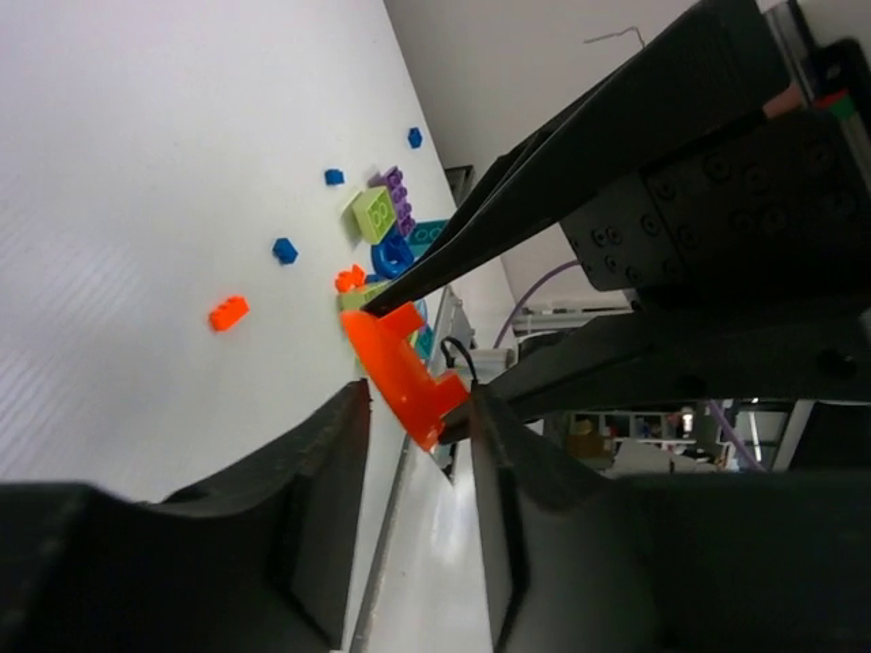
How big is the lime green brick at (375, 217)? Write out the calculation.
Actual size: about 4.1 cm
Endpoints: (366, 190), (383, 236)
Apparent size = sqrt((383 - 366)^2 + (236 - 190)^2) = 49 px
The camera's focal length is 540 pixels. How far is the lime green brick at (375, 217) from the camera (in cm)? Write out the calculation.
Depth = focal length * actual size / apparent size = 540 * 4.1 / 49 = 45.2 cm
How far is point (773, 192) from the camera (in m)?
0.119
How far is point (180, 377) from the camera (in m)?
0.276
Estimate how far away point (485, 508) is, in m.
0.112
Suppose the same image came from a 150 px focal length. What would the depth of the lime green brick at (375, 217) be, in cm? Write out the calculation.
Depth = focal length * actual size / apparent size = 150 * 4.1 / 49 = 12.6 cm
